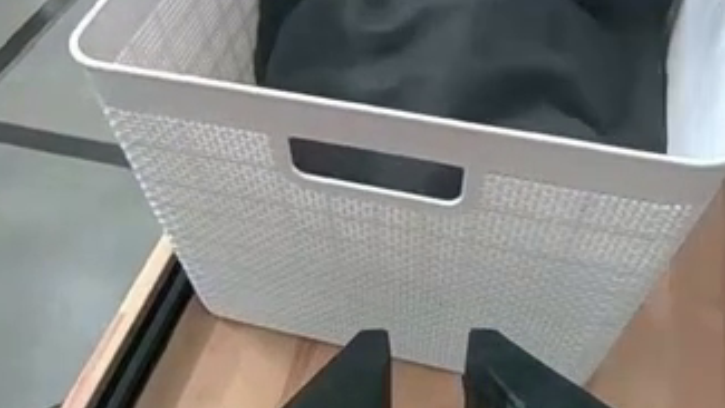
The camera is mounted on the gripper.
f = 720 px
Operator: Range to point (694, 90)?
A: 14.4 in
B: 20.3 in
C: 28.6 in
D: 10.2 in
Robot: A
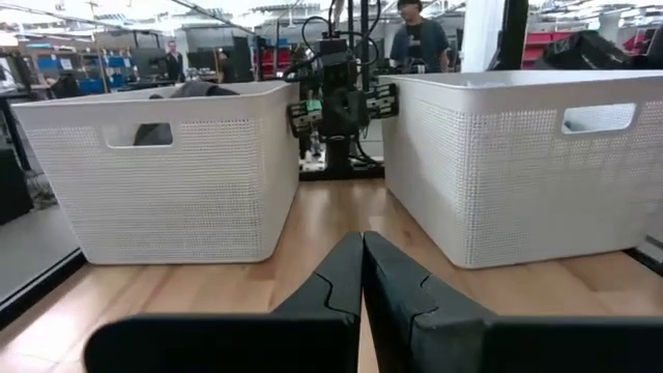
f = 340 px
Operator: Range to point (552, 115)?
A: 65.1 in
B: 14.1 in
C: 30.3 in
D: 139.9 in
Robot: B
